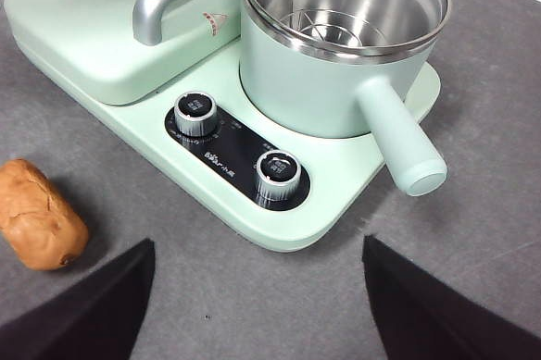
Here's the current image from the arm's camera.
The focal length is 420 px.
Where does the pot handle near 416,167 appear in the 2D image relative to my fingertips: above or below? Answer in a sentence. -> In the 2D image, the pot handle near 416,167 is above the fingertips.
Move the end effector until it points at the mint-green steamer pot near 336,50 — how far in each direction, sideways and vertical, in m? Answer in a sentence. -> Correction is 0.051 m right and 0.035 m up.
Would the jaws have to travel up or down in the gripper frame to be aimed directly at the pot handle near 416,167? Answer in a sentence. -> In gripper coordinates, pointing straight at the pot handle near 416,167 requires the gripper to move down.
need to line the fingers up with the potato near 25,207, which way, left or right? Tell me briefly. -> Should be left.
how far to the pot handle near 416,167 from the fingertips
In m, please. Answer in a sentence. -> The fingertips are 0.160 m from the pot handle near 416,167.
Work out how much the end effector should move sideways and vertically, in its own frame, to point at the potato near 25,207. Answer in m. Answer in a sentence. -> Aligning the claw with the potato near 25,207 in the gripper frame takes 0.165 m left and 0.072 m down.
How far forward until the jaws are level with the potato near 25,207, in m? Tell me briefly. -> Approx. 0.158 m.
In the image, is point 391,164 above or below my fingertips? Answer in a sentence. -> In the image, point 391,164 is above the fingertips.
